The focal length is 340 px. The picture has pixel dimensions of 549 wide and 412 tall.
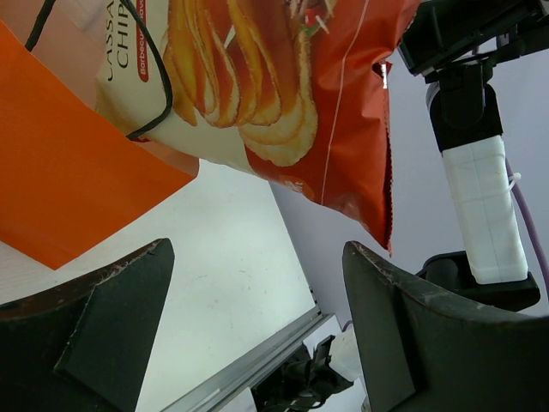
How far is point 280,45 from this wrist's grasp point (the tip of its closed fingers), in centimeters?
9.4

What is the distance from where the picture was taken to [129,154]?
0.251m

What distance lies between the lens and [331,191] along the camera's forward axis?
0.620ft

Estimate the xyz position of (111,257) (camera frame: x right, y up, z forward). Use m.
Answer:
(-0.223, -0.068, 0.478)

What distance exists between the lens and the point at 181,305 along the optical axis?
0.539m

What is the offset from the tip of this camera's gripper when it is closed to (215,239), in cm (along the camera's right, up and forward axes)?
(-9.7, -4.3, 51.2)

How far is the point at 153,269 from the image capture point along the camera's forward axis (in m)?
0.127

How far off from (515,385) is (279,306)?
71.0 cm

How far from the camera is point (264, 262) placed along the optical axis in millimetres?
758

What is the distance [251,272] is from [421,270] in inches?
13.55

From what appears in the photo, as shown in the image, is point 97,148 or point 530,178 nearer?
point 97,148

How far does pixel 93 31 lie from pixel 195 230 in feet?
1.265

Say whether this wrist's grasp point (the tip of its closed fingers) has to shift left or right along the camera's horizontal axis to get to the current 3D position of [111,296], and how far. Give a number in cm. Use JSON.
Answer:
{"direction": "left", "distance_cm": 3.9}

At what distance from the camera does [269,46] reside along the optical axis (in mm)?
158

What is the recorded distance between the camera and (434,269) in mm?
457

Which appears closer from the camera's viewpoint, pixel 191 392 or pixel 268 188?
pixel 191 392

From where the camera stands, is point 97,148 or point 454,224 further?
point 454,224

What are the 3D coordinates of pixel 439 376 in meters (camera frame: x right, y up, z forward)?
(0.034, -0.033, 0.065)

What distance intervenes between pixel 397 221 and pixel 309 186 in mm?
668

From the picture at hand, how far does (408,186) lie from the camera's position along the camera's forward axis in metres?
0.780

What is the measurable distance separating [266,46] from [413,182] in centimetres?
70.2

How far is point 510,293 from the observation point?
0.384 meters

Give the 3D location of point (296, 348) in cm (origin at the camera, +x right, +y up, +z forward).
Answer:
(6.0, -29.5, 71.5)

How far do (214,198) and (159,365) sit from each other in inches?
13.46

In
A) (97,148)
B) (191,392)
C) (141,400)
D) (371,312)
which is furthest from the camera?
(191,392)

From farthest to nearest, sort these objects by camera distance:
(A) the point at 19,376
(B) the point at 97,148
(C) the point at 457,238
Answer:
(C) the point at 457,238 > (B) the point at 97,148 > (A) the point at 19,376

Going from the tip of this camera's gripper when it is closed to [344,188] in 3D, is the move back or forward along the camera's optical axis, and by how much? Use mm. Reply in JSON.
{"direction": "forward", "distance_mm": 33}
